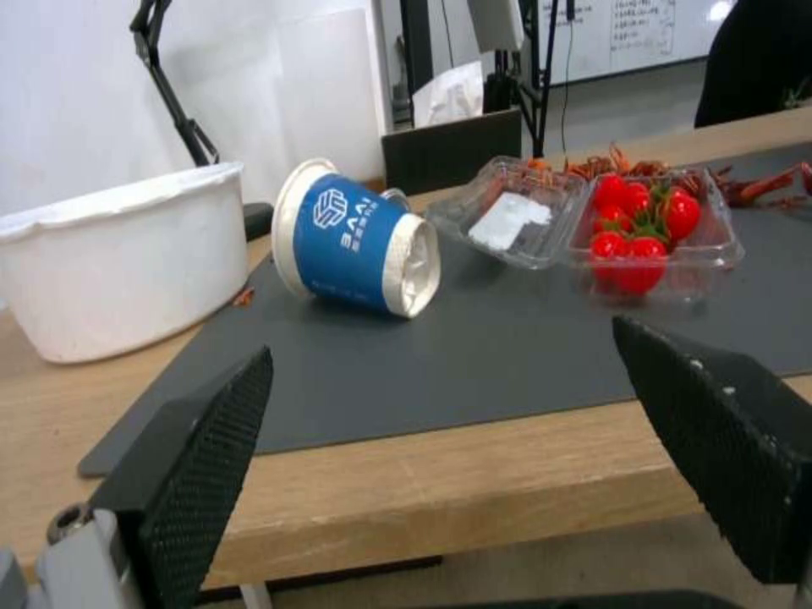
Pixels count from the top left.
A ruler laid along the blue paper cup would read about 0.130 m.
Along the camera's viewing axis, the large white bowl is 0.314 m out.
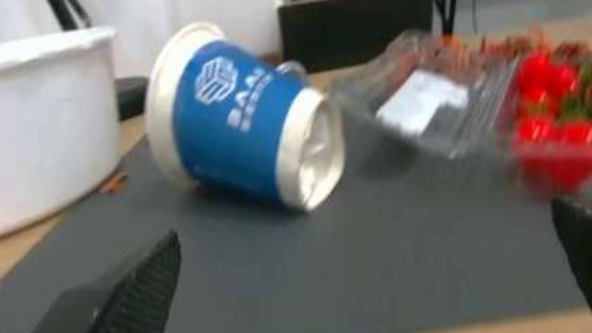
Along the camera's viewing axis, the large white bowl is 0.297 m out.
